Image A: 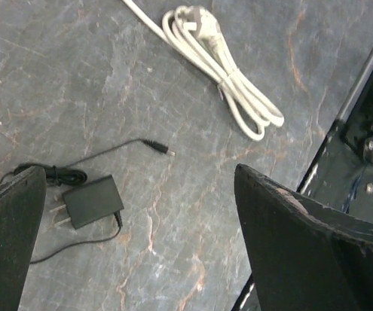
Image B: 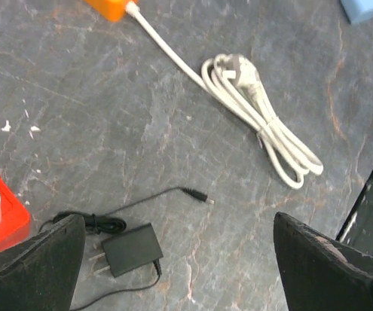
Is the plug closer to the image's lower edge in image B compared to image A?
yes
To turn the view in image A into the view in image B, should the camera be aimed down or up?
up
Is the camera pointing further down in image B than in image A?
no
